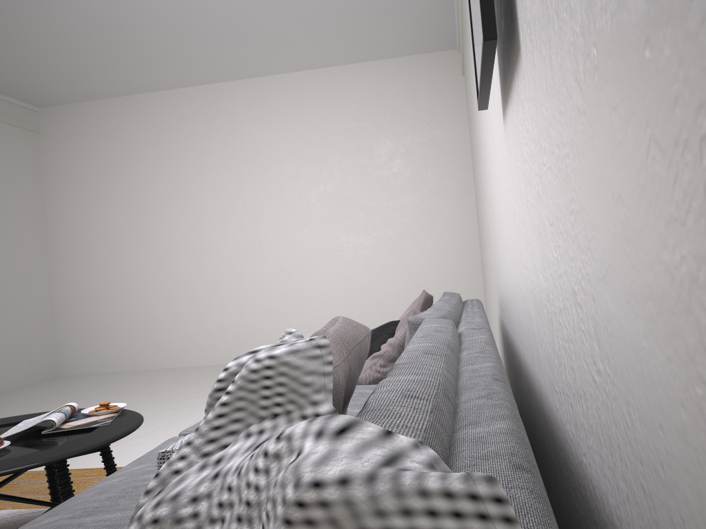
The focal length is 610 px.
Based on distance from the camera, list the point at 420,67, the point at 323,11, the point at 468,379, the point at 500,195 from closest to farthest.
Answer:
the point at 468,379
the point at 500,195
the point at 323,11
the point at 420,67

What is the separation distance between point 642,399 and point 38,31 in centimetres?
603

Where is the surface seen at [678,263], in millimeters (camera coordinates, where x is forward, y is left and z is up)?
(406, -200, 1)

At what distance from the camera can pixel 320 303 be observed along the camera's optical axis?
6817 millimetres

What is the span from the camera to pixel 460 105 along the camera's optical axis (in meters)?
6.58

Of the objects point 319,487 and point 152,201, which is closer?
point 319,487

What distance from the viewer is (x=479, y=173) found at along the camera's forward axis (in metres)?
4.42

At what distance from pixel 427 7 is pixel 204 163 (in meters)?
3.11

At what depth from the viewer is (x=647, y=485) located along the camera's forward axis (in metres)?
0.54

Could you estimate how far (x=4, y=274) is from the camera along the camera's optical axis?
259 inches

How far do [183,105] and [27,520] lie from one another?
17.8 feet

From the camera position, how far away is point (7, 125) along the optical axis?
6.83 metres

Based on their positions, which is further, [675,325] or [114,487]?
[114,487]

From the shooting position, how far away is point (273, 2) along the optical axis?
5076 millimetres

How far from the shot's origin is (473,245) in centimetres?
657

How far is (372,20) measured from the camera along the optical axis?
221 inches

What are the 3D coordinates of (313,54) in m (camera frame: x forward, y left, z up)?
(6.36, 0.67, 2.19)

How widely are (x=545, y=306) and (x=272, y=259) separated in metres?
5.93

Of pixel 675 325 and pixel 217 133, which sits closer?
pixel 675 325

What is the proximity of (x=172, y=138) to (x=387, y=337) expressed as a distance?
17.2 ft

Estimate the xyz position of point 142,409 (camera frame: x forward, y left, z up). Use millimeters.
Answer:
(4756, 1830, -1125)

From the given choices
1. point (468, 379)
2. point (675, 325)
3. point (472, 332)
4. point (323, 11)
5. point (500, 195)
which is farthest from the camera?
point (323, 11)

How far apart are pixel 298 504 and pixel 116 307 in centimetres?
739
